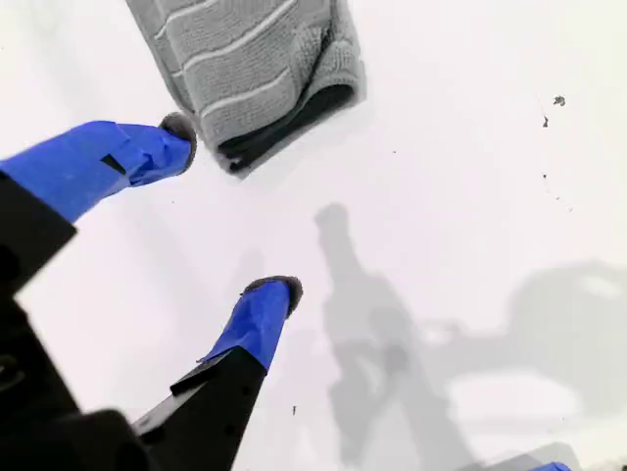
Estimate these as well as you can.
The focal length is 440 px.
what's the real distance pixel (471, 116) to pixel (402, 132)
Report lengths in metres. Answer in JSON. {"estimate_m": 0.030}
Determine whether pixel (591, 391) is positioned at a distance of less than 0.077 m from the camera. Answer in JSON. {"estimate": false}
Where along the depth axis is pixel (471, 116), counting from the camera, in metres? Answer in JSON. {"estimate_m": 0.187}
Do you think pixel (353, 382) or pixel (179, 288) is closer to the camera? Answer in JSON. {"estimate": "pixel (353, 382)"}
How far back from the lens is pixel (576, 142), in metres? Answer in JSON. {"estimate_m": 0.171}
Distance from pixel (353, 382) to pixel (591, 391), in metres? Answer in JSON. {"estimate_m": 0.102}
What's the range from the camera to pixel (530, 412), in metres? Answer in JSON. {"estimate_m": 0.188}
